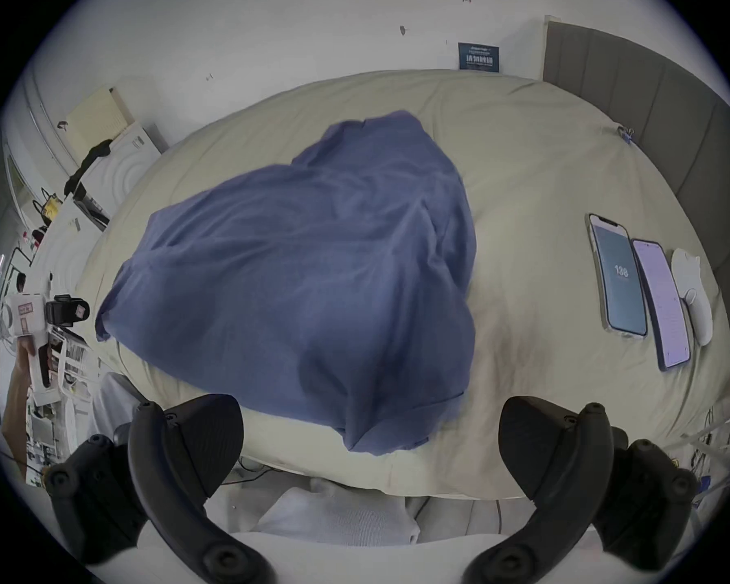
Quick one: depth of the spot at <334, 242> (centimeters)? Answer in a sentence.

The camera is 22.0 centimetres from the spot at <334, 242>.

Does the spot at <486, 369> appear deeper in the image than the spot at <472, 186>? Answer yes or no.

no

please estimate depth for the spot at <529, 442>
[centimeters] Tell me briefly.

6.5 centimetres from the camera.

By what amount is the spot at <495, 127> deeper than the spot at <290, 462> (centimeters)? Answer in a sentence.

It's 11.7 centimetres deeper.

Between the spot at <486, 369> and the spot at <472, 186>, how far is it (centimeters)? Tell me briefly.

Around 19.6 centimetres, point to point.

